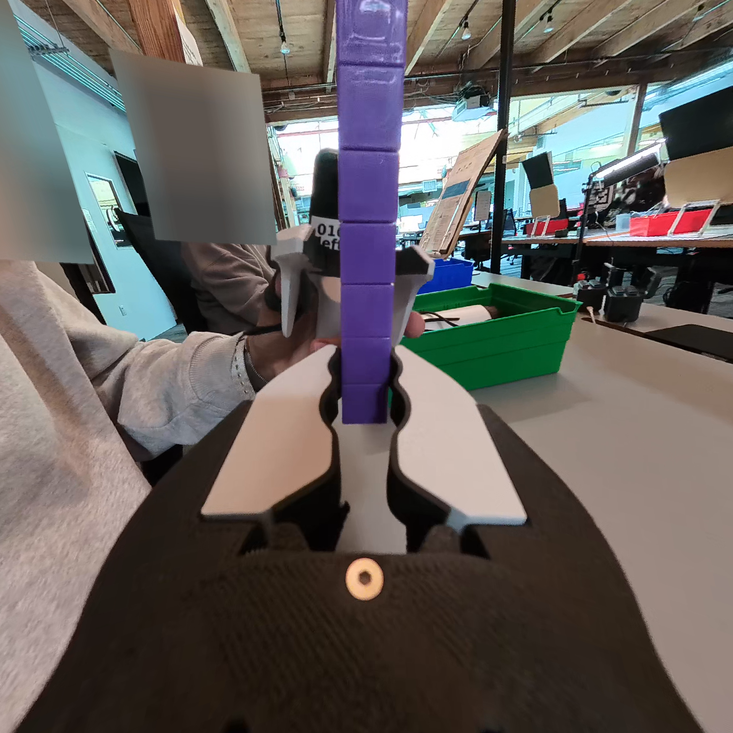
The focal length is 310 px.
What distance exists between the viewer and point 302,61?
4.617 m

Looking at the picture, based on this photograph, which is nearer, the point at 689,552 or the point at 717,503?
the point at 689,552

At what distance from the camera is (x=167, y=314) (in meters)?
4.629

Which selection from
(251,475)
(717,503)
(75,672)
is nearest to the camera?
(75,672)

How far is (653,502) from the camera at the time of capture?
240 mm

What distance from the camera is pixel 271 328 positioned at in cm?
27.4

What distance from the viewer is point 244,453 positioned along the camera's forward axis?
0.077 meters

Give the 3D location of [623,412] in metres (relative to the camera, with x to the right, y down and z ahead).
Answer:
(0.288, 0.052, 0.345)

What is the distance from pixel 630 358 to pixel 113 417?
67.3 centimetres

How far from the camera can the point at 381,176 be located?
0.319 feet

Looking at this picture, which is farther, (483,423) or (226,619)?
(483,423)

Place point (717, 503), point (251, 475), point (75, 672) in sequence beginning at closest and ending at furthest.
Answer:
point (75, 672)
point (251, 475)
point (717, 503)

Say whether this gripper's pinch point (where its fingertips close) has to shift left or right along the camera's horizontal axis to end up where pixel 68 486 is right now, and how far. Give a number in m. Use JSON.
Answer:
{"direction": "left", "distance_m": 0.235}

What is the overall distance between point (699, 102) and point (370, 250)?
2.117 m

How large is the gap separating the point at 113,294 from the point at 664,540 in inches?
183.49

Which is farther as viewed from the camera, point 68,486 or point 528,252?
point 528,252

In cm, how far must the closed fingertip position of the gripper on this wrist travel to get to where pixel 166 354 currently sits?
27.2

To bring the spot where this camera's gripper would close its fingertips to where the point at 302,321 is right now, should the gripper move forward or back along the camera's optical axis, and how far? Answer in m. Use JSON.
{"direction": "forward", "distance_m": 0.106}

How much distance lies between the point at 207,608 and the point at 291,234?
14.3 centimetres

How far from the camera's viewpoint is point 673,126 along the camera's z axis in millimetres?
1412

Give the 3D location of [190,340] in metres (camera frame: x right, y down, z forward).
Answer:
(-0.181, -0.027, 0.317)

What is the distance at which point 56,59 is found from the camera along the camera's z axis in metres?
3.052

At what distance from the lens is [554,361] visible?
43.2 centimetres

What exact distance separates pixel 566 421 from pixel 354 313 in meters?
0.333

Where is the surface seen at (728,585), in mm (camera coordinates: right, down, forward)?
(217, 132, 184)

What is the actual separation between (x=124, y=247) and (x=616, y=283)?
5.071 metres

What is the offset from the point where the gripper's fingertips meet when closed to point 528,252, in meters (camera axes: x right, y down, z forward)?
(1.388, -0.965, 2.488)
